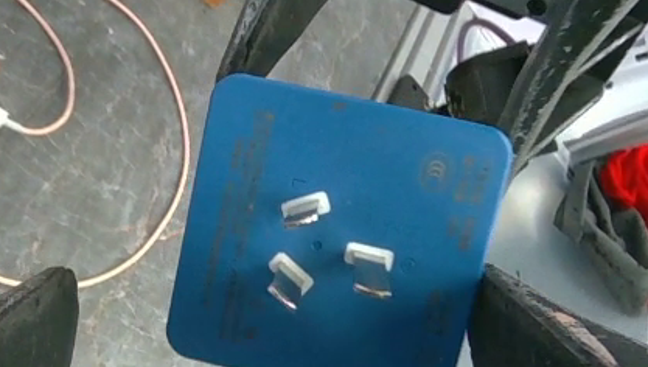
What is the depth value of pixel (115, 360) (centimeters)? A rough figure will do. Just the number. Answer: 35
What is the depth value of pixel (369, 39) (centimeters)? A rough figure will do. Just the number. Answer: 64
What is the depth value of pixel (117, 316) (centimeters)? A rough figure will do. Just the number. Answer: 36
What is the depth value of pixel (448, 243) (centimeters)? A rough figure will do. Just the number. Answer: 13
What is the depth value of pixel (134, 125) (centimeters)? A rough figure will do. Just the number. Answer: 41
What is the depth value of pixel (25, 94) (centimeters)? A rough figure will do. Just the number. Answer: 36
